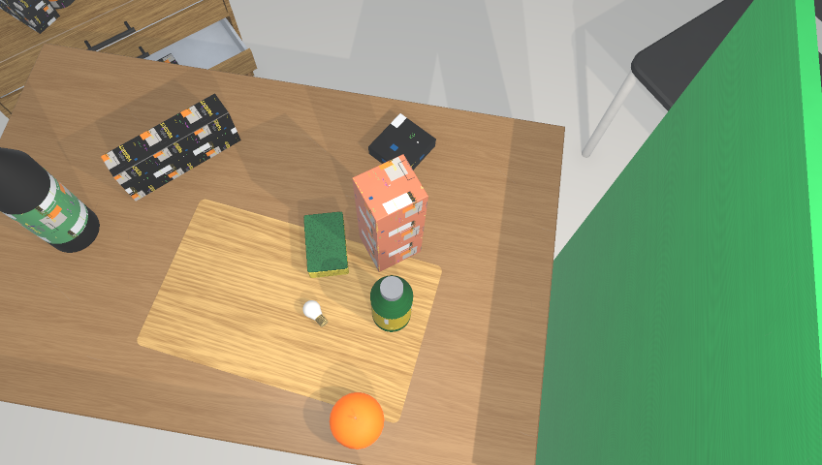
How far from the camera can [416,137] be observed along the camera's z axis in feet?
3.315

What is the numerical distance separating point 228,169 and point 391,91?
107.7 cm

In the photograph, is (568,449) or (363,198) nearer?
(363,198)

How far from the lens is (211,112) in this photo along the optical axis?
946mm

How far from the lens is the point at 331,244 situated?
0.931m

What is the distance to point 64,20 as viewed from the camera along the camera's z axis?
4.804ft

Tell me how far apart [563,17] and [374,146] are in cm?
139.7

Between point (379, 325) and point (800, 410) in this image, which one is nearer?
point (800, 410)

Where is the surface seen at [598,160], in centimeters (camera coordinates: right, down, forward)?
(58.0, -22.3, 193.6)

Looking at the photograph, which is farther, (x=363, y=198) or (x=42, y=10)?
(x=42, y=10)

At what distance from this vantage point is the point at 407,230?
2.773 feet

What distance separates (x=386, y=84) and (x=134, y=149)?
119.2cm

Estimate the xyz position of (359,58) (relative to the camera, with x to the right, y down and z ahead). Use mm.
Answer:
(-169, -567, 2043)

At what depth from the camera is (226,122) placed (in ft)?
3.161

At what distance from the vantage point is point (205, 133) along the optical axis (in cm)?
95.3

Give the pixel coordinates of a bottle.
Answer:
(392,303)

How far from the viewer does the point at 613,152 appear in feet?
6.388

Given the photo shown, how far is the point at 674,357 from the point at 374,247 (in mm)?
421
